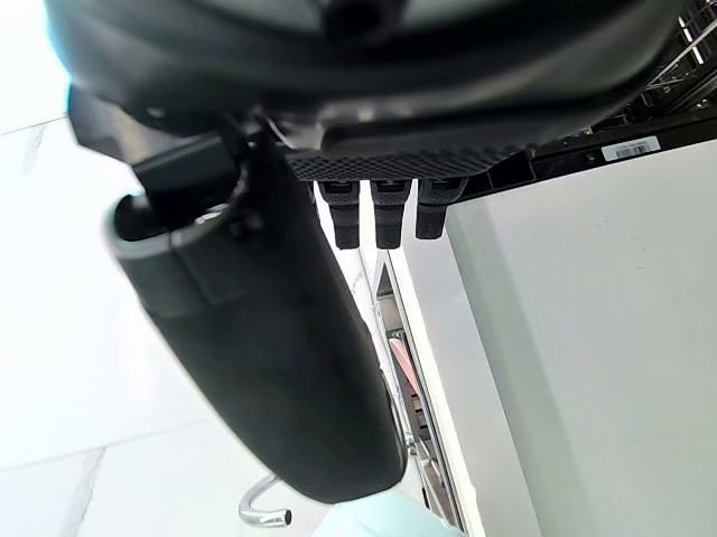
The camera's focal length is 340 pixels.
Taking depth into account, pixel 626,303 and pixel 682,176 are one hundred thirty-nine millimetres apart.
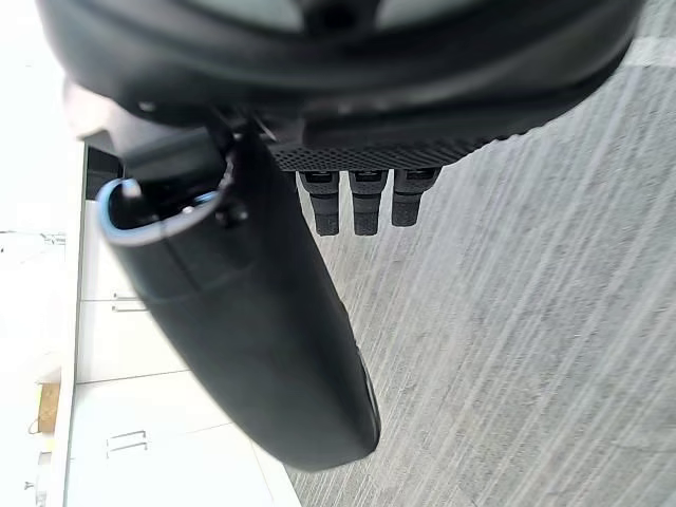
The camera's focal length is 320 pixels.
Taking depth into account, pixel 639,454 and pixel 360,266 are seven hundred forty-two millimetres apart.
